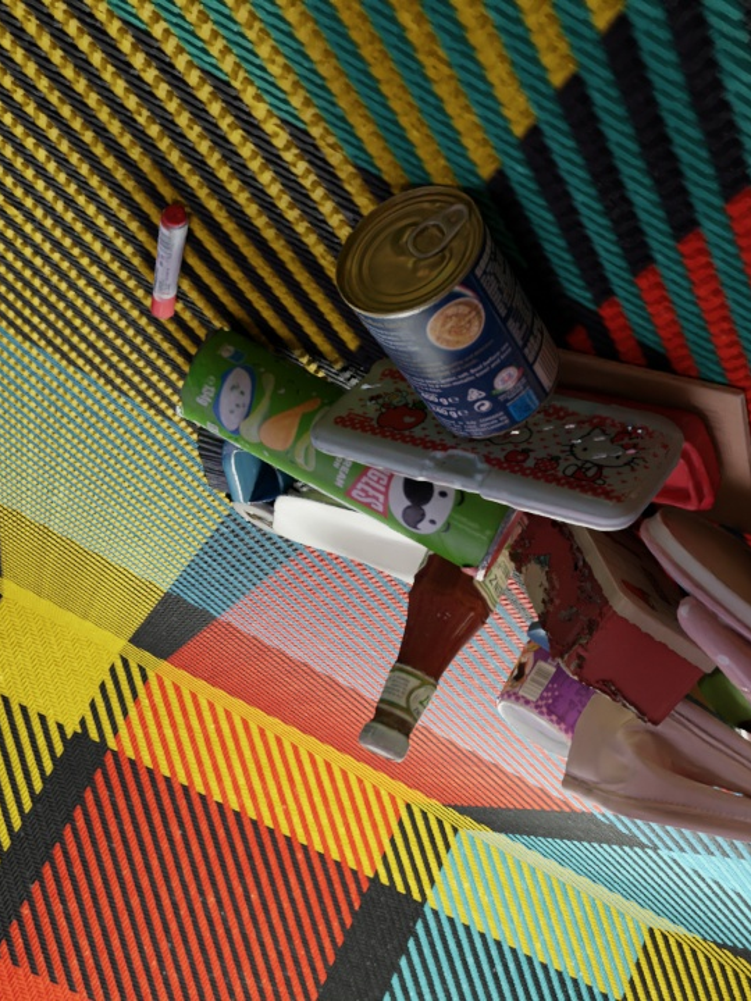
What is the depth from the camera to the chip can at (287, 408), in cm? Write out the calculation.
Edge pixels: (190, 363), (502, 537)
Real span across the line of sight ≈ 23.6 cm
Span in pixels = √((502 - 190)² + (537 - 363)²) = 357 px
Focal length ≈ 1280 px
Distance from the camera = focal length · real span / span in pixels = 1280 · 23.6 / 357 = 84.6 cm
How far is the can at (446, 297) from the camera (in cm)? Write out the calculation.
Edge pixels: (378, 206), (522, 423)
Real span across the line of sight ≈ 12.9 cm
Span in pixels = √((522 - 378)² + (423 - 206)²) = 260 px
Distance from the camera = focal length · real span / span in pixels = 1280 · 12.9 / 260 = 63.5 cm
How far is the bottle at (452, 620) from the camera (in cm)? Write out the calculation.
Edge pixels: (509, 509), (384, 758)
Real span across the line of sight ≈ 19.2 cm
Span in pixels = √((509 - 384)² + (758 - 509)²) = 279 px
Distance from the camera = focal length · real span / span in pixels = 1280 · 19.2 / 279 = 88.1 cm
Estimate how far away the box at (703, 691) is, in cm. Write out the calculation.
Edge pixels: (530, 625), (750, 715)
Real span across the line of sight ≈ 19.1 cm
Span in pixels = √((750 - 530)² + (715 - 625)²) = 238 px
Distance from the camera = focal length · real span / span in pixels = 1280 · 19.1 / 238 = 102.7 cm
